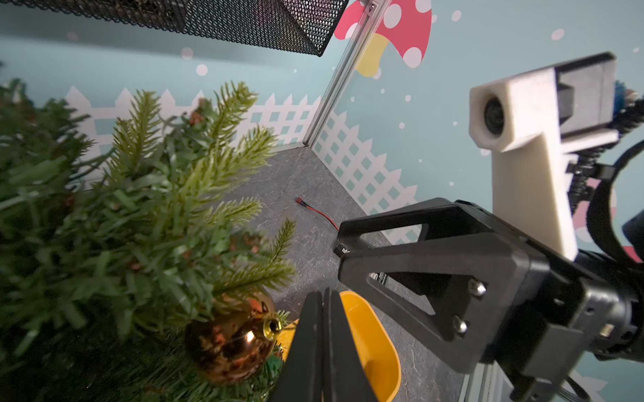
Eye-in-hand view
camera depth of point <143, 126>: 12.6 cm
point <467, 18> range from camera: 48.9 cm
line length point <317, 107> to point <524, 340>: 73.3 cm
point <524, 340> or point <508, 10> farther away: Point <508, 10>
